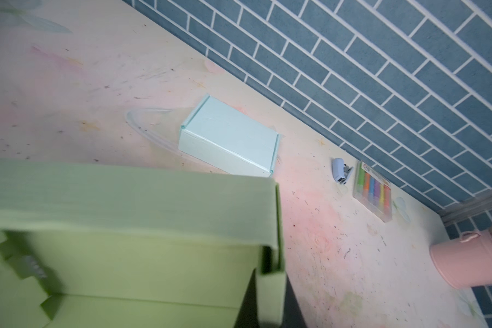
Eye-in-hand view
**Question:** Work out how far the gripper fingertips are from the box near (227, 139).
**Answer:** My estimate: 9.2 in.

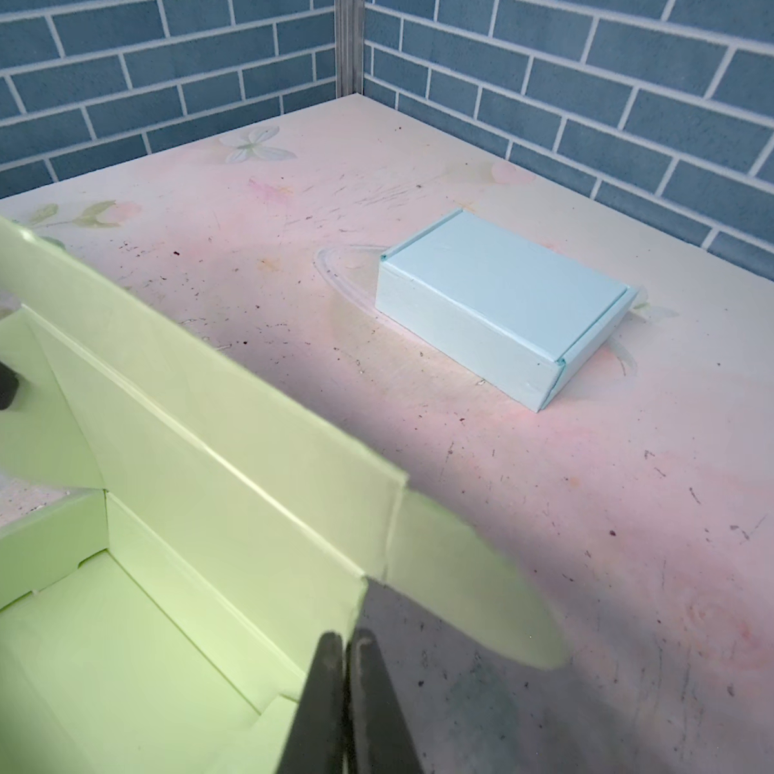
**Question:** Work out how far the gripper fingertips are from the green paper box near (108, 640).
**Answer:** My estimate: 6.6 in.

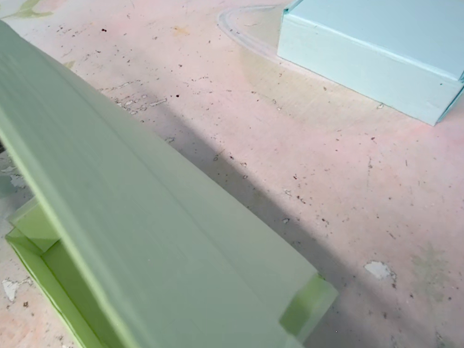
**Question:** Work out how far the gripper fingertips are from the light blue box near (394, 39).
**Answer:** My estimate: 10.5 in.

